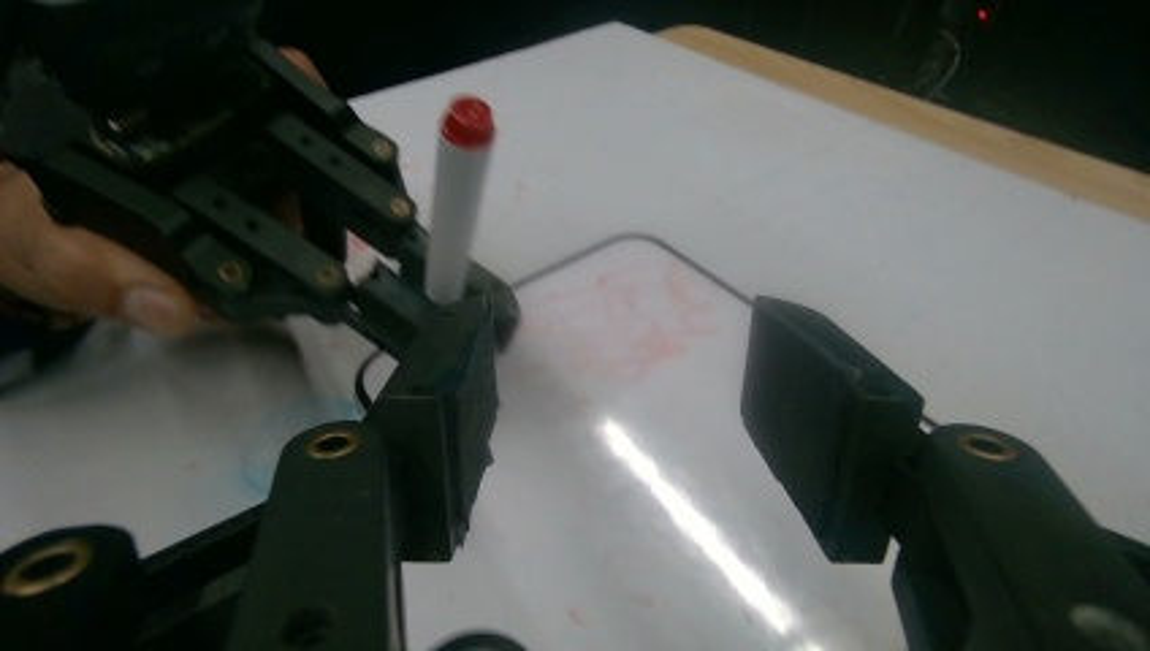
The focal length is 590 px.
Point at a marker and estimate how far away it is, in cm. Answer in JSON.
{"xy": [467, 126], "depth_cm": 12.6}
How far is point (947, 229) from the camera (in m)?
0.304
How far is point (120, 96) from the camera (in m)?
0.140
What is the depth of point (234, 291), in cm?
14.1
